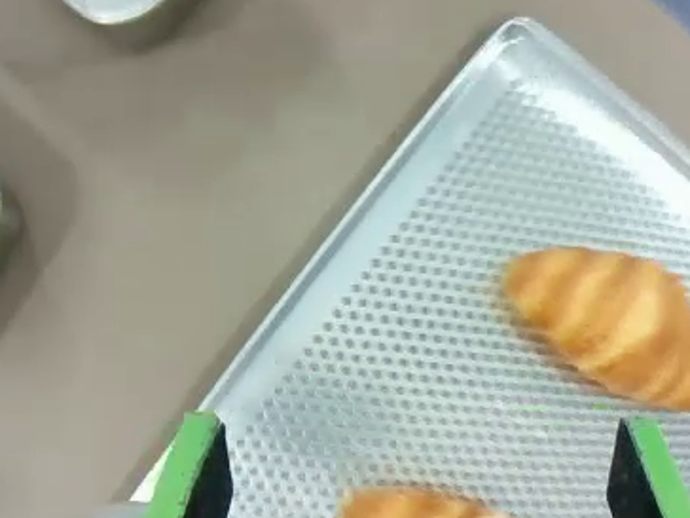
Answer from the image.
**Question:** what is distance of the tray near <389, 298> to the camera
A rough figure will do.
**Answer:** 14 in

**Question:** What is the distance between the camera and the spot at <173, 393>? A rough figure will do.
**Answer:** 13 in

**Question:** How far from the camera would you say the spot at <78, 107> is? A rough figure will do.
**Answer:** 14 in

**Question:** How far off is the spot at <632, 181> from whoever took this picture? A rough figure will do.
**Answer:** 14 in

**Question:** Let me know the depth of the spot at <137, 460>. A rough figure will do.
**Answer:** 13 in

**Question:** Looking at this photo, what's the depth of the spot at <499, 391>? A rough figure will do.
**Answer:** 14 in

